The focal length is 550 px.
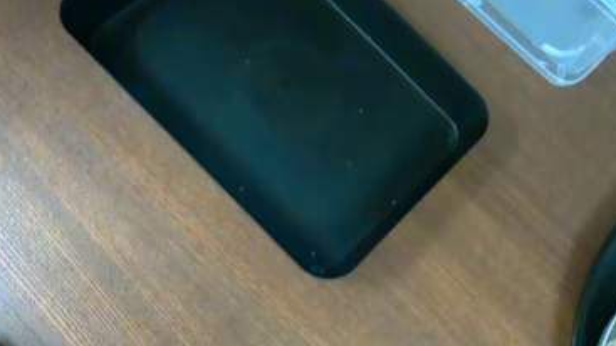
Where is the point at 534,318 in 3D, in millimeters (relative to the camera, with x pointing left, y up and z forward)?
(-175, -112, 399)

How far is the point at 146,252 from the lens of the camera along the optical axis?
38.6cm

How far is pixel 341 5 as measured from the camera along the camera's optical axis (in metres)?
0.451

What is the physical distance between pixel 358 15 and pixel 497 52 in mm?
123

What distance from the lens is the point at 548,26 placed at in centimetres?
46.3

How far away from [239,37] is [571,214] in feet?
0.985

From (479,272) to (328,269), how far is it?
0.117 m

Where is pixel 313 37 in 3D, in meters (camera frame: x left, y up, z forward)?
(-0.005, 0.106, 0.444)

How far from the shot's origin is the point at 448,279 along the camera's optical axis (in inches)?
15.80

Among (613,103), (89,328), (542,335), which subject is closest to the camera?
(89,328)

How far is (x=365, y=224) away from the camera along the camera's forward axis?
40.6 cm

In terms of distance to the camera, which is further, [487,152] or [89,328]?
[487,152]

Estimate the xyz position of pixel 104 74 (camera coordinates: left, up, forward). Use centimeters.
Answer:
(14.6, 7.0, 41.8)

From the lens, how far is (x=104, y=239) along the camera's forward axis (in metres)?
0.386

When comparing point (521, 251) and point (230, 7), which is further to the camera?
point (230, 7)

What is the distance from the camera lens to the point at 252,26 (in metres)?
0.441

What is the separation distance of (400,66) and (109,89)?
0.220 m

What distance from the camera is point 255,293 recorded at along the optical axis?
1.264 feet

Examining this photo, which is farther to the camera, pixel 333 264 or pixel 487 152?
pixel 487 152

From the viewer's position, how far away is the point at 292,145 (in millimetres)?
418

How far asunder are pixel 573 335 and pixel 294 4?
33.6 centimetres

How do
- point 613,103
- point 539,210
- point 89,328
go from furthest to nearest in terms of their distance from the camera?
point 613,103
point 539,210
point 89,328

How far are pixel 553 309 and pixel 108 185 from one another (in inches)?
13.55
